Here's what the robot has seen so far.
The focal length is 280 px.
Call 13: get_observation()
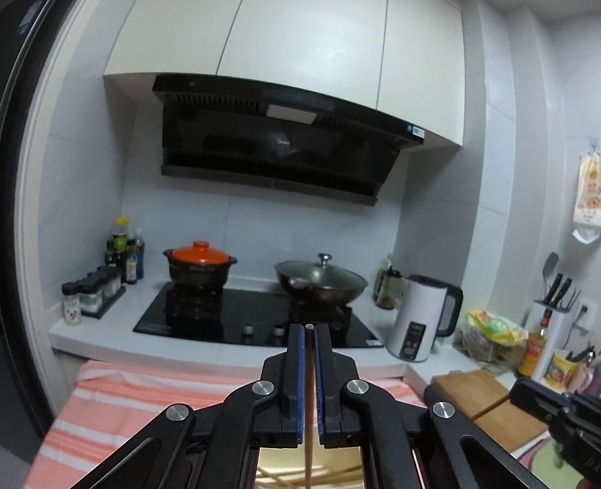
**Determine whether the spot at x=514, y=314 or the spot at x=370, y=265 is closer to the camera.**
The spot at x=514, y=314

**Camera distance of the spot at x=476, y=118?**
78.9 cm

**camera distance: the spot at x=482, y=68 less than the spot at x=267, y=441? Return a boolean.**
False

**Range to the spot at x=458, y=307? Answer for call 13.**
71.2 cm

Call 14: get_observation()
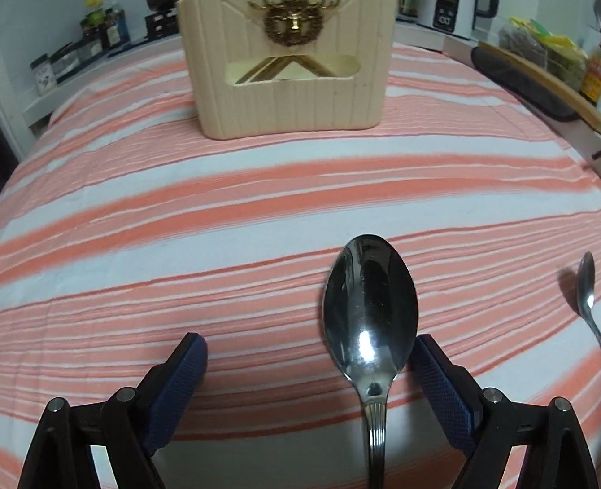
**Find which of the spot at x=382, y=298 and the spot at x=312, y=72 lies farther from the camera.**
The spot at x=312, y=72

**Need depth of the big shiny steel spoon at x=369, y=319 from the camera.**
10.0 cm

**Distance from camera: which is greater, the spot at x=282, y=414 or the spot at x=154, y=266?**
The spot at x=154, y=266

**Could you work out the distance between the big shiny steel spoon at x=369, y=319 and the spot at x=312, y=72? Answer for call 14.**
17.1 cm

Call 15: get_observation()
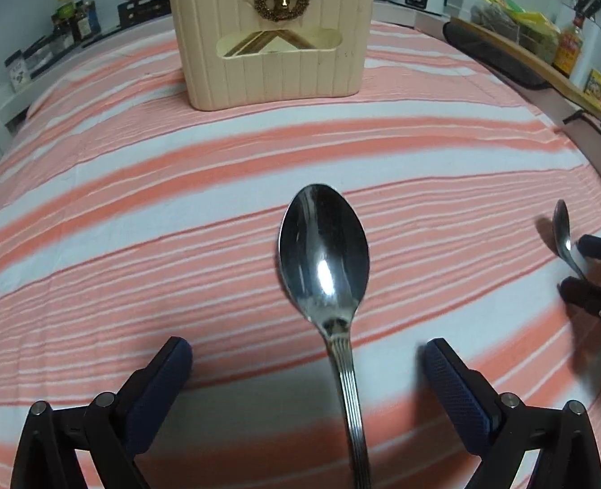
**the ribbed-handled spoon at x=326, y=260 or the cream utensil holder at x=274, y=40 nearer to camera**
The ribbed-handled spoon

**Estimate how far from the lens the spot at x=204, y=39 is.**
15.5 cm

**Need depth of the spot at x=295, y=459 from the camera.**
8.3 cm

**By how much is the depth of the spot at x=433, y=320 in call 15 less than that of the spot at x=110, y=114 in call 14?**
17.4 cm

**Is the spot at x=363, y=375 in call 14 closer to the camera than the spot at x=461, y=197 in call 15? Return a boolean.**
True

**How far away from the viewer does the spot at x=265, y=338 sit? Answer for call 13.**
75.6 cm

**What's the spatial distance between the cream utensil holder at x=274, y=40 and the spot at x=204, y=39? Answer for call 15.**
5.3 cm

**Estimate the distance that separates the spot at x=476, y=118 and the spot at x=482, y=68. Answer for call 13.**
22.8 cm

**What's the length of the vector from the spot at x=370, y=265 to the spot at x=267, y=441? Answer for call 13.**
126.8 cm

